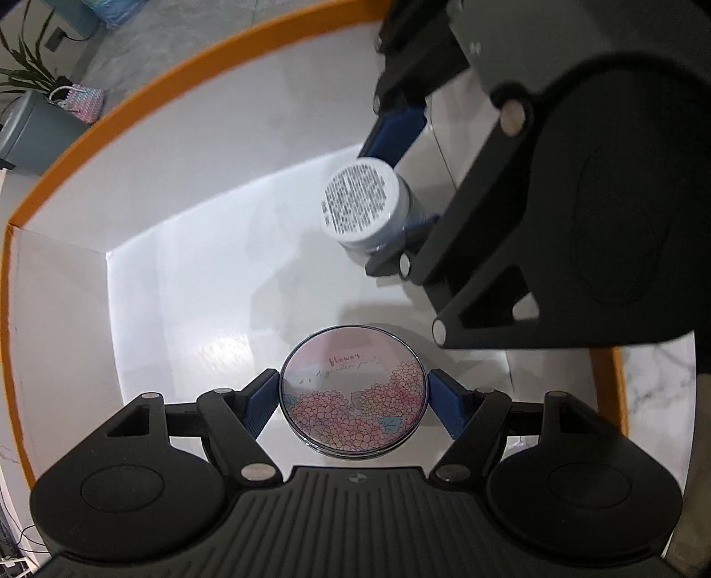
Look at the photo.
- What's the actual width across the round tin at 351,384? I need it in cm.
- 6.4 cm.
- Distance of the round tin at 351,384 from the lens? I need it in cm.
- 14.0 cm.
